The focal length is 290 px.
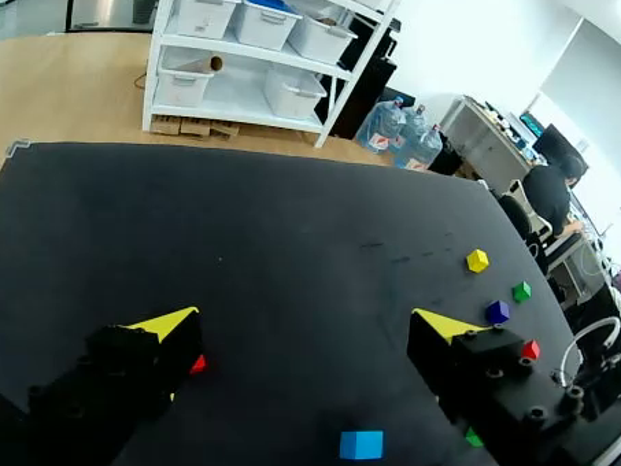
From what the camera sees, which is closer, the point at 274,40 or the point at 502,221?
the point at 502,221

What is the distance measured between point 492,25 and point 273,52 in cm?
234.1

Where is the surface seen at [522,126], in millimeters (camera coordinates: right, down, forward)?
(2490, -1163, 2515)

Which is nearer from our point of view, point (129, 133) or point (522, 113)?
point (129, 133)

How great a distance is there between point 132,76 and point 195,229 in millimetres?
2022

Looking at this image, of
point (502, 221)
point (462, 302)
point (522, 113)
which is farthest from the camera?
point (522, 113)

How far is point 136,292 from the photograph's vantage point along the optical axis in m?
0.241

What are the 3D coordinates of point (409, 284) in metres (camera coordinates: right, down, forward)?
(0.145, 0.078, 0.406)

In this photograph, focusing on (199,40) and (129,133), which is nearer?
(199,40)

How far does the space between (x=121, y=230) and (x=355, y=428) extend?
0.325 metres

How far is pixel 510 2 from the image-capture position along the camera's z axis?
1.610m

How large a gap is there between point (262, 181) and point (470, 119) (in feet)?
10.591

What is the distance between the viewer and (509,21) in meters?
1.783

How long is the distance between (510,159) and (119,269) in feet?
11.118

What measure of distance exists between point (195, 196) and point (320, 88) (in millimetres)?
1516

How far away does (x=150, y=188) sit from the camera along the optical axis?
12.43 inches

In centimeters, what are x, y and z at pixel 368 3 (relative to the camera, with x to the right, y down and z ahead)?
(30.7, -116.2, 110.9)

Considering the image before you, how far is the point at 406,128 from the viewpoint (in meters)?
1.963

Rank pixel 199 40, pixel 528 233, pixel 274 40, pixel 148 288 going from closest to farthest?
pixel 148 288 < pixel 199 40 < pixel 274 40 < pixel 528 233

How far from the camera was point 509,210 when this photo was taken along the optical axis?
1.561 m

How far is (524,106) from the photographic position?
105.54 inches

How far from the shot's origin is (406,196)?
55.3cm

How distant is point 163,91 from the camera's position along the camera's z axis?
1213 mm
